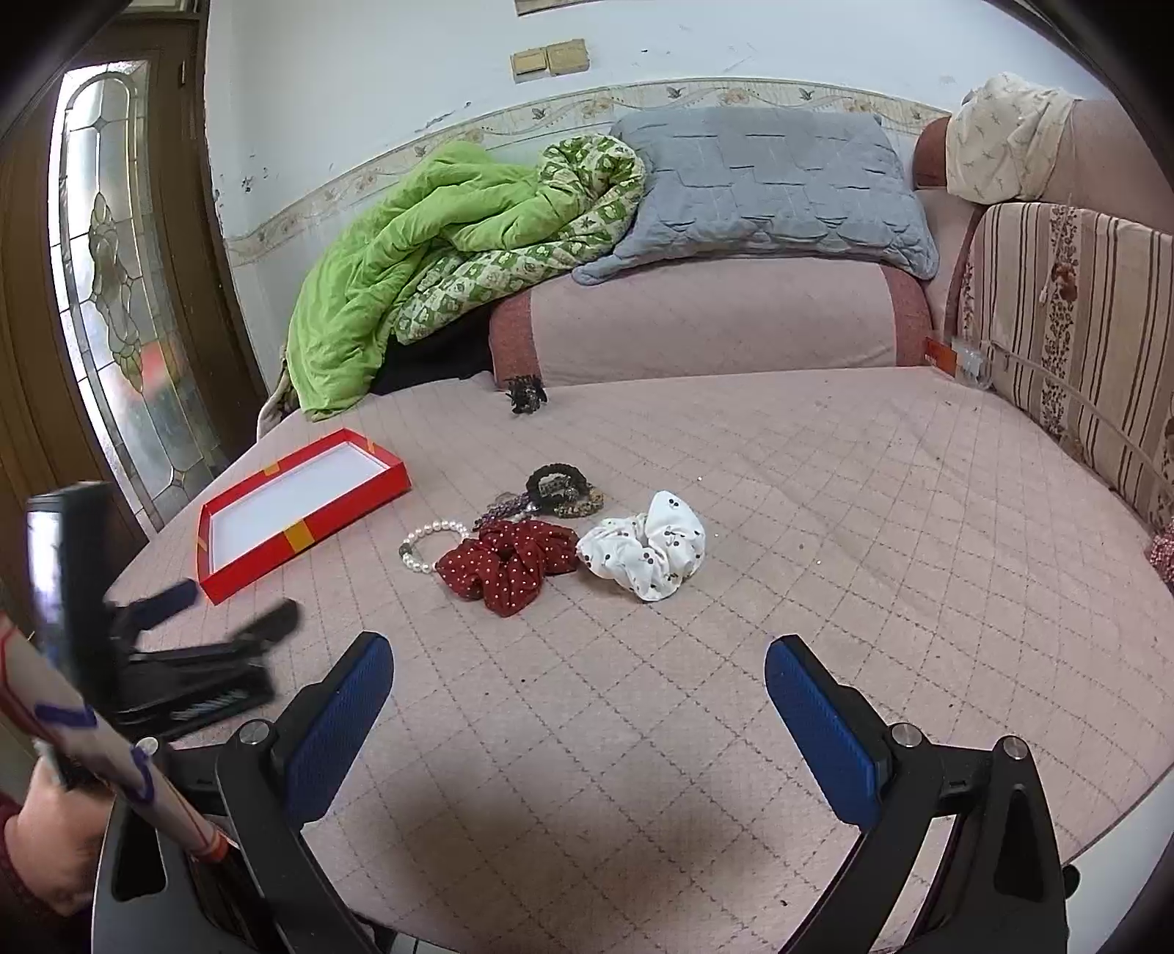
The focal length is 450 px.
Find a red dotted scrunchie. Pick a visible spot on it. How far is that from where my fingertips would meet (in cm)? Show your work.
Where the fingertips would meet: at (583, 631), depth: about 12.9 cm
Red dotted scrunchie: at (503, 564), depth: about 30.8 cm
Forward = object depth - fingertip depth = 30.8 - 12.9 = 17.9 cm
Right of the fingertips: about -5.4 cm
Down from the fingertips: about 0.3 cm
Straight-line distance = sqrt(forward^2 + right^2 + down^2) = sqrt(17.9^2 + (-5.4)^2 + 0.3^2) = 18.7 cm
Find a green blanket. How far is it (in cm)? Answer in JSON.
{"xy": [470, 230], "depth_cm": 70.5}
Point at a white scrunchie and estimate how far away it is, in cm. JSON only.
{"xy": [654, 551], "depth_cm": 28.4}
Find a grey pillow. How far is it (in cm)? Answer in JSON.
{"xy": [739, 180], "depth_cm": 58.5}
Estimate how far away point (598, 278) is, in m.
0.685
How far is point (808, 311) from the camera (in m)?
0.617
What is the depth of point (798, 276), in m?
0.614
